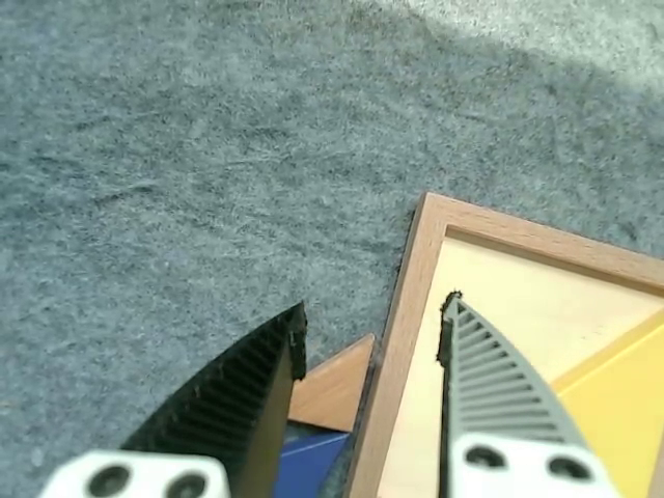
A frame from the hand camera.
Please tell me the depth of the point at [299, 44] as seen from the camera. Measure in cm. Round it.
17 cm
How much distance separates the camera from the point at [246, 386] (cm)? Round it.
10 cm
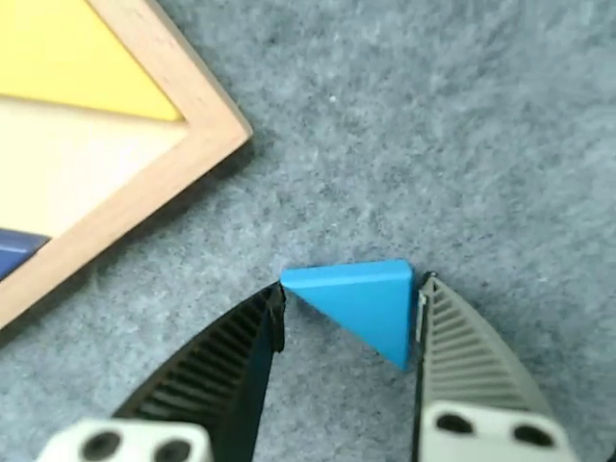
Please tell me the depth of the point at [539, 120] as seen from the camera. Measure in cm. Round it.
10 cm
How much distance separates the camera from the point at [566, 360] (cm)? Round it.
13 cm
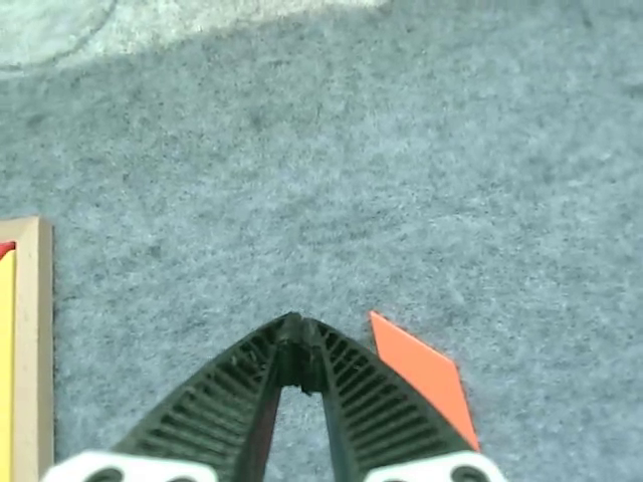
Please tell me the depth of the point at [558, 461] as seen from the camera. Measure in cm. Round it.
15 cm
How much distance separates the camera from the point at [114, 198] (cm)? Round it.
19 cm
